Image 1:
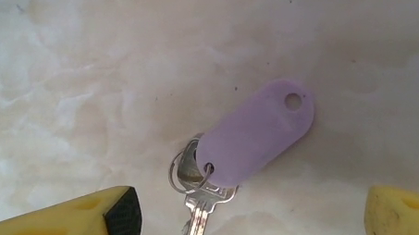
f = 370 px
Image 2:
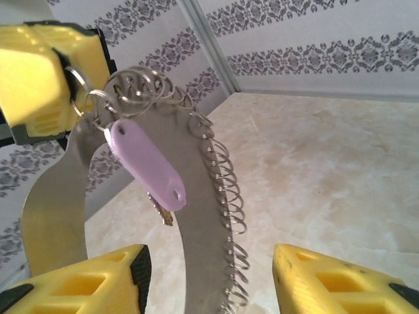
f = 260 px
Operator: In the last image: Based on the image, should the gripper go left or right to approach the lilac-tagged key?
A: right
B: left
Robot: B
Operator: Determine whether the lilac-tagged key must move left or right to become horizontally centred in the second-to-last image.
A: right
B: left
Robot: B
